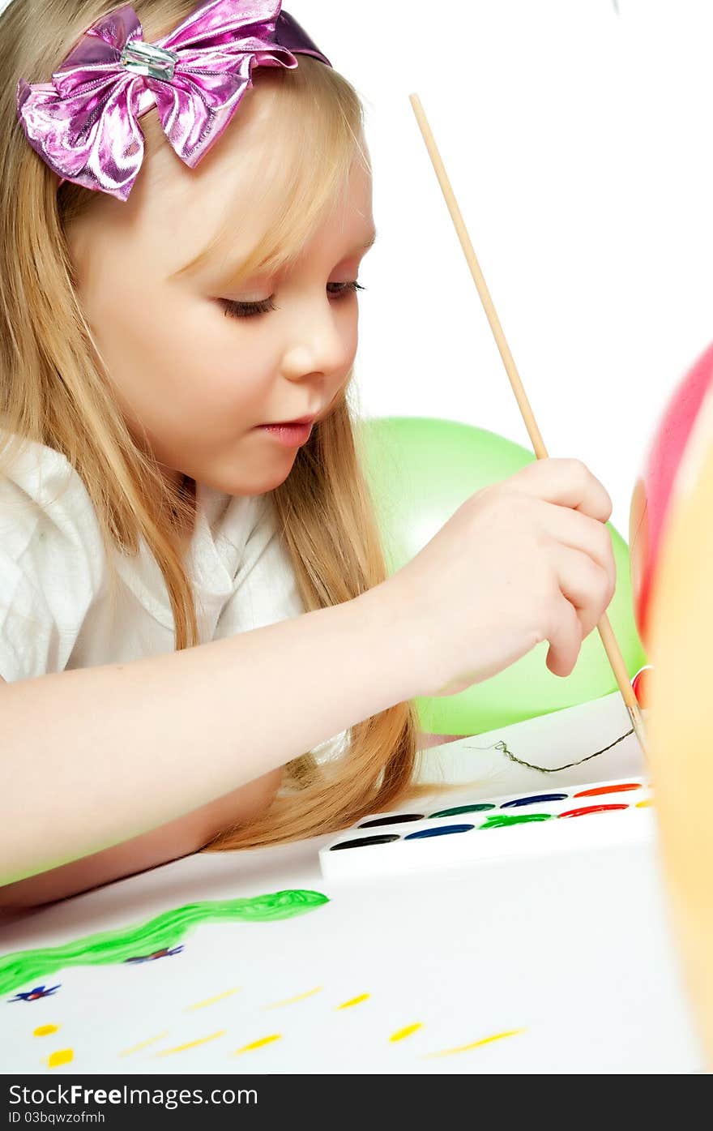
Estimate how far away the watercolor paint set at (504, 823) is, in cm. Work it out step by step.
Endpoints: (320, 855), (650, 806)
Actual size ≈ 10.5 cm
Size in pixels = √((650 − 320)² + (855 − 806)²) = 334 px
Focal length ≈ 2540 px
Depth = focal length × actual size / size in pixels = 2540 × 10.5 / 334 = 79.9 cm
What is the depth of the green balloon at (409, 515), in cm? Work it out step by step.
Endpoints: (426, 417), (494, 731)
Actual size ≈ 13.3 cm
Size in pixels = √((494 − 426)² + (731 − 417)²) = 321 px
Depth = focal length × actual size / size in pixels = 2540 × 13.3 / 321 = 105.2 cm
